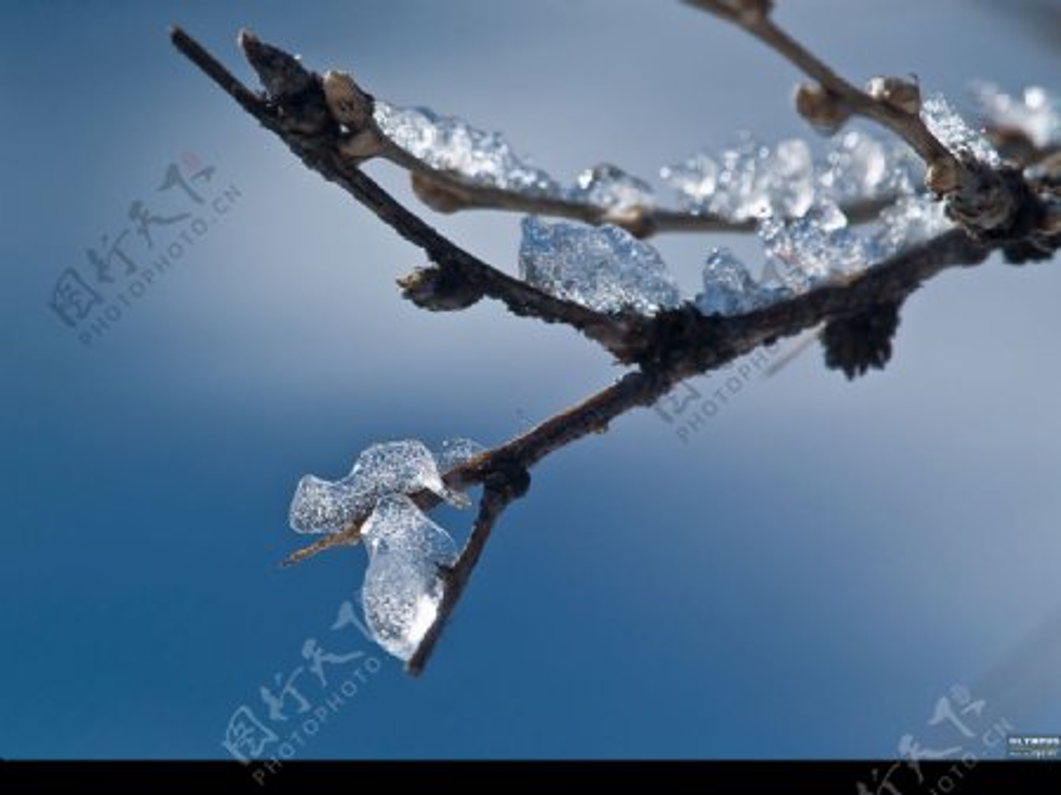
So how far away from us is the dark bud at <439, 288> in this picture? 215 mm
Please estimate the real-world length of the melting ice chunk at <460, 149>, taking its longest visible dimension. 26 mm
Guess the length of the ice-covered branch at <338, 166>. 63 mm
